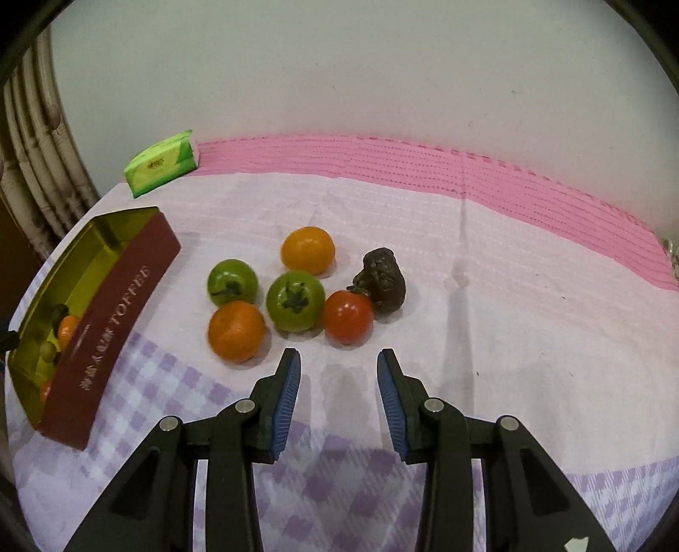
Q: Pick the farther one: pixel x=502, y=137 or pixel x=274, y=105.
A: Pixel x=274, y=105.
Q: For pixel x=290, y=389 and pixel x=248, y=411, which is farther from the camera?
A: Pixel x=290, y=389.
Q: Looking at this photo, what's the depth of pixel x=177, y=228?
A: 10.0 in.
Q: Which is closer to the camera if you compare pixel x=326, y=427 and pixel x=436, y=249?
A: Pixel x=326, y=427.
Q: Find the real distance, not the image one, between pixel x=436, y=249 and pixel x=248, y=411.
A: 7.2 in.
